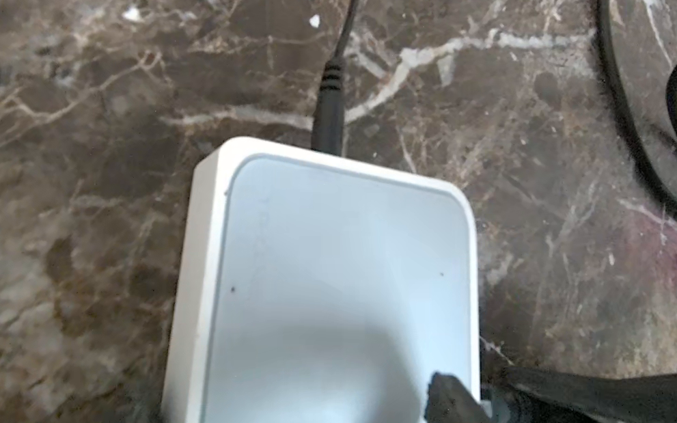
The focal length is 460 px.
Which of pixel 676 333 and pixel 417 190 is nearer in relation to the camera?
pixel 417 190

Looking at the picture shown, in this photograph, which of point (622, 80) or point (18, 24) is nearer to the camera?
point (18, 24)

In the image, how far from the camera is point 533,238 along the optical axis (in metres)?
0.181

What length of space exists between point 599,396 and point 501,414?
2.5cm

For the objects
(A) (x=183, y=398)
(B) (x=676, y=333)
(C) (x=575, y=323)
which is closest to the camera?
(A) (x=183, y=398)

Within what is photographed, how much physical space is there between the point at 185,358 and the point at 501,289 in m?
0.115

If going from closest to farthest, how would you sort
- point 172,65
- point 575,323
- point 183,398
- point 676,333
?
point 183,398, point 172,65, point 575,323, point 676,333

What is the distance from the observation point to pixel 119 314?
0.327ft

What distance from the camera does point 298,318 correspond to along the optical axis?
0.312 feet

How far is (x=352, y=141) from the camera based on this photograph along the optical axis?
14.0 cm

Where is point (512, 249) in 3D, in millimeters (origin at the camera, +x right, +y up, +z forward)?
(60, -11, 174)

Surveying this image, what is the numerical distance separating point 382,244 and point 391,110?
0.188 ft

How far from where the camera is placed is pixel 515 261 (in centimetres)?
17.4

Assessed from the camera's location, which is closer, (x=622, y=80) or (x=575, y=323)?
(x=575, y=323)

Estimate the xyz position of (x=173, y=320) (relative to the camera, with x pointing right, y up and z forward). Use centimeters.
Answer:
(-3.8, -2.3, 10.6)

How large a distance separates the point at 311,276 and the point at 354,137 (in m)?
0.056

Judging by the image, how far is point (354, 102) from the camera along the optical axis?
142 millimetres

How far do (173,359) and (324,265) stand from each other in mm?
35

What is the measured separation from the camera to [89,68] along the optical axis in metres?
0.099

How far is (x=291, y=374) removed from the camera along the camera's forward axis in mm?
94

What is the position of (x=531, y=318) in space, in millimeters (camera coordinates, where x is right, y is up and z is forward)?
(66, -33, 174)

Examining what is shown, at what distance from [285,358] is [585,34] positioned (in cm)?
21.2

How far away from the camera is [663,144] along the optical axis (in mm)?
249
